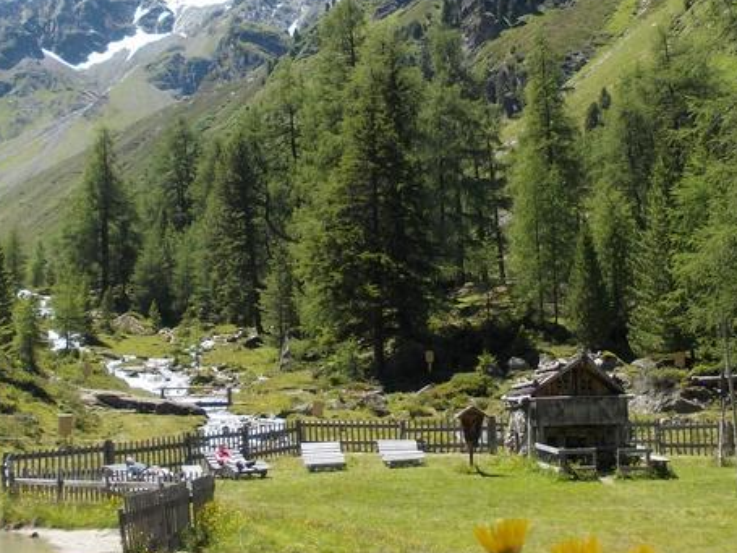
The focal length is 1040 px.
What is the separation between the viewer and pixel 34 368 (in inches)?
1600

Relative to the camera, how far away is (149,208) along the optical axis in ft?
251

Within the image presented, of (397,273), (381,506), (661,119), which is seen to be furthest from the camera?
(661,119)

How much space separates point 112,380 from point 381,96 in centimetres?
1682

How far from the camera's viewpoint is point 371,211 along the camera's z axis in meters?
41.8

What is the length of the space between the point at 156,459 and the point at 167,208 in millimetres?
50094

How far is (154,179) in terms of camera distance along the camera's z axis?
78815 mm

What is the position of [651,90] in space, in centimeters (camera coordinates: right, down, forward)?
(1385, -910, 4955)

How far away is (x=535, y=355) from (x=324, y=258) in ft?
29.8

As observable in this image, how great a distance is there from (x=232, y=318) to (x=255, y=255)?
4.54m

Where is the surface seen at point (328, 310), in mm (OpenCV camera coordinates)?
(-1550, 1301, 40693)

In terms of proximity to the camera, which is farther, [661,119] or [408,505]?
[661,119]

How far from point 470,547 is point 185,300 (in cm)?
5480

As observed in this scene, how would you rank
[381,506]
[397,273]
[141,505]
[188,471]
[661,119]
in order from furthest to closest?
[661,119] → [397,273] → [188,471] → [381,506] → [141,505]

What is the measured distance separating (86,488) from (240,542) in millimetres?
7798

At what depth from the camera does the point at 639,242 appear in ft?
136

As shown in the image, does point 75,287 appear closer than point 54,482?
No

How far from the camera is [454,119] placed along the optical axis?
50.6 m

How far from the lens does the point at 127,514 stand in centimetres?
1258

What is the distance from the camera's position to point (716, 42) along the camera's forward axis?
26.9 m

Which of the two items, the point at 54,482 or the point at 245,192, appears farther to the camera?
the point at 245,192

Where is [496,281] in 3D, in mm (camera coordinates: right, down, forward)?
(6519, 220, 52289)

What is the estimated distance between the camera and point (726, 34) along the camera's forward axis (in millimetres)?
26587
